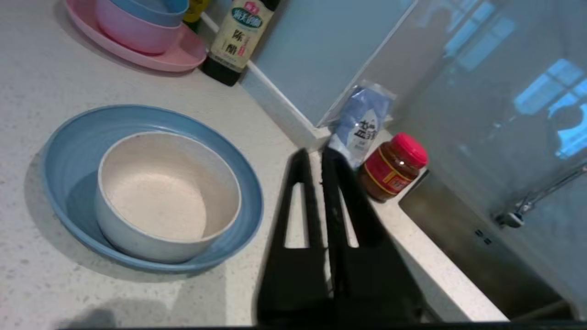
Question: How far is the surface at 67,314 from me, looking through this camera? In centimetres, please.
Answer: about 19.8 centimetres

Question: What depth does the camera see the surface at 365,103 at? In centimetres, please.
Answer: about 49.5 centimetres

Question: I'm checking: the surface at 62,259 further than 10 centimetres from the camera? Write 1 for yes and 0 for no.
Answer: 1

